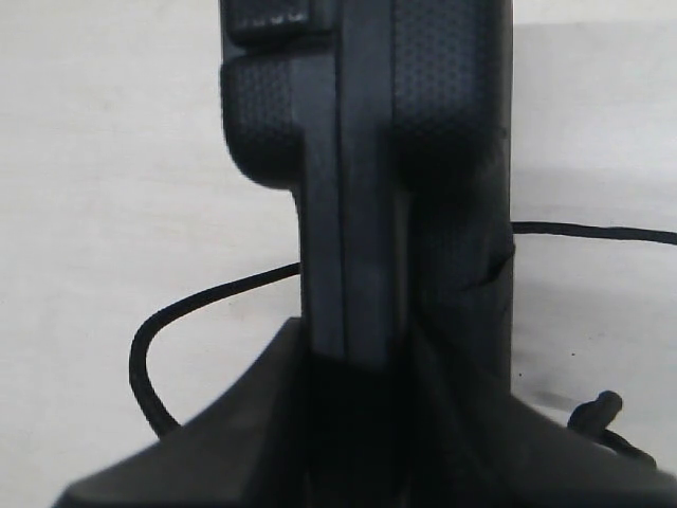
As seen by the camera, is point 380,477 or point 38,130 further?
point 38,130

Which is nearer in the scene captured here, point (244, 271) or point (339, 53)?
point (339, 53)

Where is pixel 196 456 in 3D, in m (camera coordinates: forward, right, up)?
(0.067, -0.018, -0.028)

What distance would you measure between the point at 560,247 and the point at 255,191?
184 mm

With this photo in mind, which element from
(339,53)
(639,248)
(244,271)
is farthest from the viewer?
(244,271)

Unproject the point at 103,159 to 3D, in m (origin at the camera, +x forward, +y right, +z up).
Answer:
(0.370, -0.165, 0.051)

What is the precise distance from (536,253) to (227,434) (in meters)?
0.248

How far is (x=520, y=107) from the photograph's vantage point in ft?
0.927

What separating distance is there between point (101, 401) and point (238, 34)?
0.360 metres

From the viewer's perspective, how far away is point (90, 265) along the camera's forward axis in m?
0.381

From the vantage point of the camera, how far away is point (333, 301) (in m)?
0.105

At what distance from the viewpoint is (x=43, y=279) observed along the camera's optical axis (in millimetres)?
396

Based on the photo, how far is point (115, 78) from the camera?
361 millimetres

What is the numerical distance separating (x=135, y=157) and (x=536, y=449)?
1.137ft

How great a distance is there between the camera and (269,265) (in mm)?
337

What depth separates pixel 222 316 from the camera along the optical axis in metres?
0.351

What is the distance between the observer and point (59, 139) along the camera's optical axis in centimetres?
38.0

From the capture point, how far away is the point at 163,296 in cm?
36.4

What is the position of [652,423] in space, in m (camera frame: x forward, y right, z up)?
(0.276, 0.165, -0.101)

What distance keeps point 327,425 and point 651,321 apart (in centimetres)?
23.3

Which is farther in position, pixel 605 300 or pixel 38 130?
pixel 38 130

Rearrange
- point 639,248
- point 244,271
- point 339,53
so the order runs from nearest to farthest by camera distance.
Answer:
point 339,53 → point 639,248 → point 244,271
